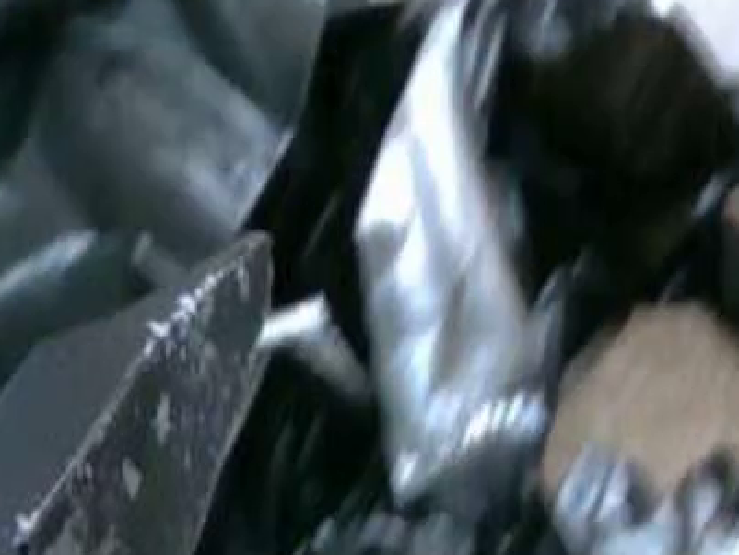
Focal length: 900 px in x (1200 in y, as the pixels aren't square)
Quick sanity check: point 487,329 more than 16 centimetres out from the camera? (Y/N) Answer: Y.
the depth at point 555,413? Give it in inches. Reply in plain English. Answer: Relative to the camera, point 555,413 sits at a depth of 19.2 inches.
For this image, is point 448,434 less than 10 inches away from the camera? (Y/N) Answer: N.
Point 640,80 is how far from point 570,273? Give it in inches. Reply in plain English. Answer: As the crow flies, point 570,273 to point 640,80 is 4.3 inches.
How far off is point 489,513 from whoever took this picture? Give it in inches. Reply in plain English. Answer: Point 489,513 has a depth from the camera of 17.3 inches.
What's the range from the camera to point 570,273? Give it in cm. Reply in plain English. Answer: In this image, the depth of point 570,273 is roughly 47.9 centimetres.
